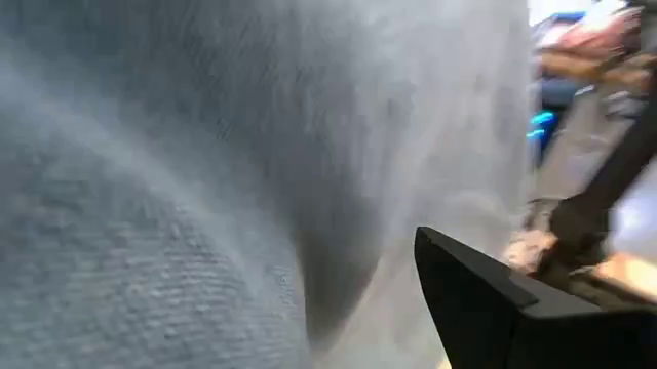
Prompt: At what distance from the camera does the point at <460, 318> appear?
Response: 78 mm

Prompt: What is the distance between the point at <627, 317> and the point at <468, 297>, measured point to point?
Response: 37 mm

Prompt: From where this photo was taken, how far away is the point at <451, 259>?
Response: 82 mm

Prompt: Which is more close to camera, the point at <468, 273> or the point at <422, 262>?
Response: the point at <468, 273>

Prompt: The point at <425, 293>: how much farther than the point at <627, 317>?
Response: 58 mm

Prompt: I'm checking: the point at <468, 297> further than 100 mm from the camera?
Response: no

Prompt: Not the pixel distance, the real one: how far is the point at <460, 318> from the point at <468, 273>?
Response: 12 mm

